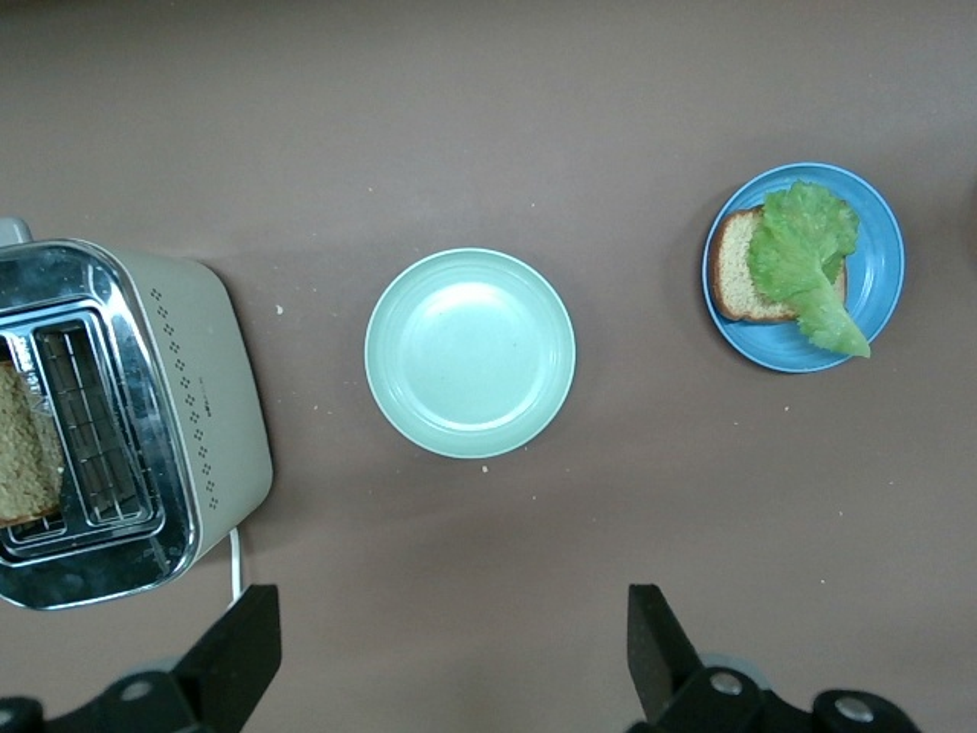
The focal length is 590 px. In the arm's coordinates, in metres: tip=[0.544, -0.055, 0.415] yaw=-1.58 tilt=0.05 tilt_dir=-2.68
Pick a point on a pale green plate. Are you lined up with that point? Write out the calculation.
Pale green plate: at (470, 353)
Going straight down, the gripper lands at: (474, 381)
Error right in the image: about -0.002 m
Error up in the image: about 0.028 m
Image right, in the arm's axes = (cos(yaw), sin(yaw)) = (cos(-1.58), sin(-1.58)) = (-0.009, -1.000)
Image up, in the arm's axes = (-sin(yaw), cos(yaw)) = (1.000, -0.009)
Move = error right * image right + error up * image up = -0.002 * (-0.009, -1.000) + 0.028 * (1.000, -0.009) = (0.028, 0.002) m
Goal = tip + move = (0.544, -0.055) + (0.028, 0.002) = (0.572, -0.053) m
Length of the move = sqrt(0.028^2 + 0.002^2) = 0.028 m
Lined up (within 0.02 m)? 0.028 >= 0.02, so no
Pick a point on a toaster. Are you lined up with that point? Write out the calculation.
Toaster: at (205, 413)
Going straight down, the gripper lands at: (474, 381)
Error right in the image: about -0.204 m
Error up in the image: about -0.002 m
Image right, in the arm's axes = (cos(yaw), sin(yaw)) = (cos(-1.58), sin(-1.58)) = (-0.009, -1.000)
Image up, in the arm's axes = (-sin(yaw), cos(yaw)) = (1.000, -0.009)
Move = error right * image right + error up * image up = -0.204 * (-0.009, -1.000) + (-0.002) * (1.000, -0.009) = (0.000, 0.204) m
Goal = tip + move = (0.544, -0.055) + (0.000, 0.204) = (0.544, 0.149) m
Length of the move = sqrt(0.000^2 + 0.204^2) = 0.204 m
Lined up (within 0.02 m)? 0.204 >= 0.02, so no
